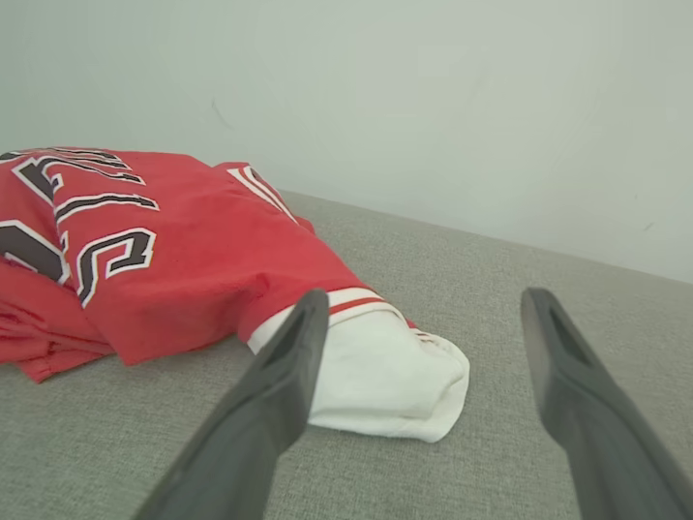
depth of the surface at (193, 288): 23.1 centimetres
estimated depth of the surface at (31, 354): 24.8 centimetres
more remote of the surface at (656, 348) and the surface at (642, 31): the surface at (642, 31)
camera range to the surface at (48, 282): 24.8 centimetres
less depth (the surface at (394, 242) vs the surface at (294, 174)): the surface at (394, 242)
